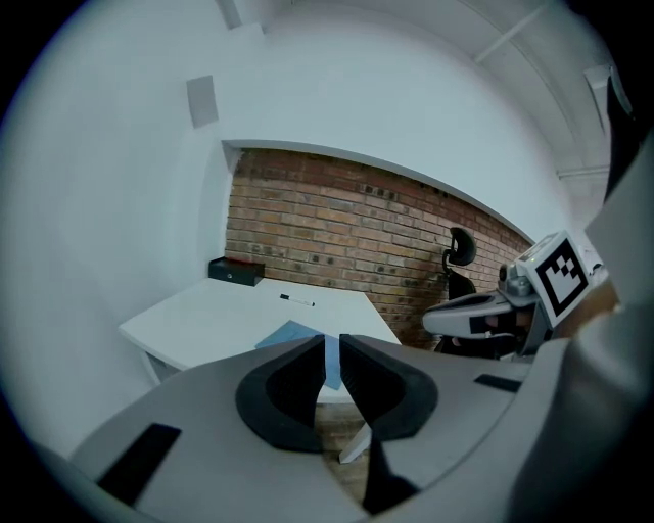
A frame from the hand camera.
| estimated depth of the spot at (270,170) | 70.9 cm. |
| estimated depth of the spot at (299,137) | 55.8 cm. |
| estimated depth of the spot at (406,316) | 91.9 cm. |
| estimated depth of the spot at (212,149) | 49.2 cm. |
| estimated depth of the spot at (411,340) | 96.6 cm. |
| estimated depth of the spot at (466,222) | 84.6 cm. |
